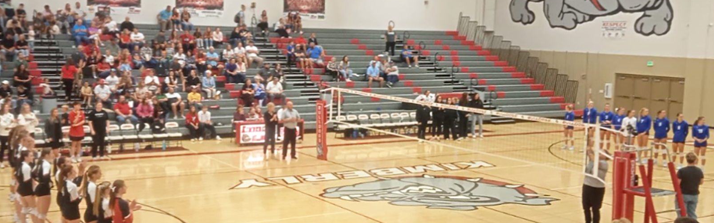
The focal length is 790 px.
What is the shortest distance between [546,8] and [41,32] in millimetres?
22254

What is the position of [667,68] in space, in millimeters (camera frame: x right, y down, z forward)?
(12773, -1764, 32098)

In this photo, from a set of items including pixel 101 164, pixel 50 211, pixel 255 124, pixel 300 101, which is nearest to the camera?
pixel 50 211

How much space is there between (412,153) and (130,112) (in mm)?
8839

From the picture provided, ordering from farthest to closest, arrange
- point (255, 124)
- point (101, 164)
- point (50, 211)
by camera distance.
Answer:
point (255, 124) > point (101, 164) > point (50, 211)

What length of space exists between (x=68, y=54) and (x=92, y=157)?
28.0 feet

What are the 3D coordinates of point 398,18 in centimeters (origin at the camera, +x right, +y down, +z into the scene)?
(205, -458, 3864)

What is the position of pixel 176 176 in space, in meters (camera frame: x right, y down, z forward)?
(-4.22, 1.53, 18.59)

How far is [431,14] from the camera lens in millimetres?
39532

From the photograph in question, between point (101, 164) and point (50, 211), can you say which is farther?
point (101, 164)

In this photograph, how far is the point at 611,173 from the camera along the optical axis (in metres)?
19.9

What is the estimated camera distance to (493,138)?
1067 inches

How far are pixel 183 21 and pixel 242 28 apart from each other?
235cm

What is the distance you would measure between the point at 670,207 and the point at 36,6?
24.3 meters

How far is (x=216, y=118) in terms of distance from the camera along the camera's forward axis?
87.8ft

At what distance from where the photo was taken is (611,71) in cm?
3436

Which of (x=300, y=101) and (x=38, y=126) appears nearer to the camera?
(x=38, y=126)

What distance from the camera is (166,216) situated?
1427cm

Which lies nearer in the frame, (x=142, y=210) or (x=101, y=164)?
(x=142, y=210)

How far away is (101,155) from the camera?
69.7 feet

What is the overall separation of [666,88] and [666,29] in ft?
8.02

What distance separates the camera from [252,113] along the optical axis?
84.4 ft

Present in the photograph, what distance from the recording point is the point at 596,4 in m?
34.8
